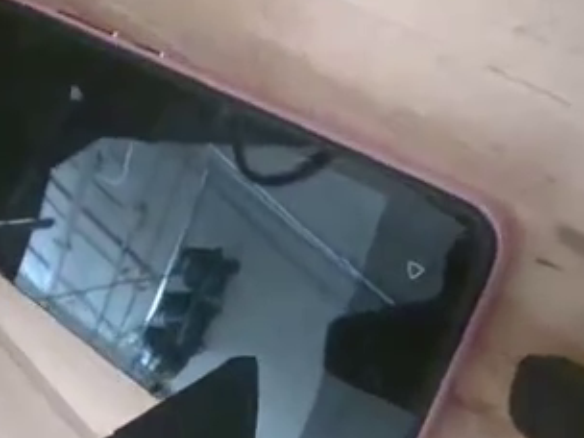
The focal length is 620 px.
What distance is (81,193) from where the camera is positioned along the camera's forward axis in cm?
15.5

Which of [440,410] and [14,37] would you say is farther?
[14,37]

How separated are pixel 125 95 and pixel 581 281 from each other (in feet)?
0.338

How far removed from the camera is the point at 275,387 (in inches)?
4.88

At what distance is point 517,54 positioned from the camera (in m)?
0.097

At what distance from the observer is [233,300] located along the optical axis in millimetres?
129

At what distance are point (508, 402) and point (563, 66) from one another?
5.5cm

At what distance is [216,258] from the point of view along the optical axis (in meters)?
0.131

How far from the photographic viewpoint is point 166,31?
14.4 cm

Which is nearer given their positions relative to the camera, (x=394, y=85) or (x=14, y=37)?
(x=394, y=85)

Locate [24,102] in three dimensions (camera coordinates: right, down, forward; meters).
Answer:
(-0.067, -0.029, 0.165)

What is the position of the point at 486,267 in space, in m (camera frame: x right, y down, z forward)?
(0.032, 0.008, 0.099)

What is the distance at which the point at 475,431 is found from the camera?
0.105 metres

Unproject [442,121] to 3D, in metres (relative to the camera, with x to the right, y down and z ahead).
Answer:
(0.026, -0.016, 0.105)

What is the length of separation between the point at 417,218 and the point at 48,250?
0.337 feet

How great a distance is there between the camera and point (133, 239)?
5.73 inches

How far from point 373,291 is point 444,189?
0.022m

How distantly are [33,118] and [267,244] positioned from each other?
7.8cm

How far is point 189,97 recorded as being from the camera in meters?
0.133

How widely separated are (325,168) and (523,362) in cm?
4.8
